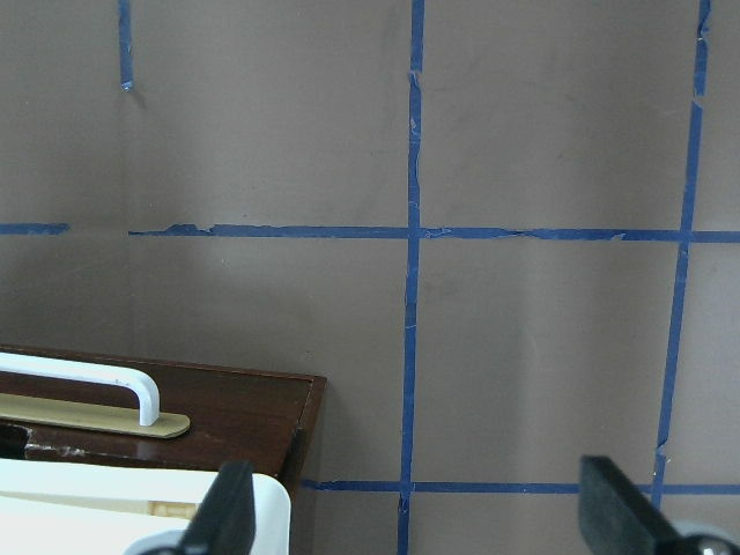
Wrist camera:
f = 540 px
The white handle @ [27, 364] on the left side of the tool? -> yes
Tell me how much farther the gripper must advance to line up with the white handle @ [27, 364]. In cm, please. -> 15.6 centimeters
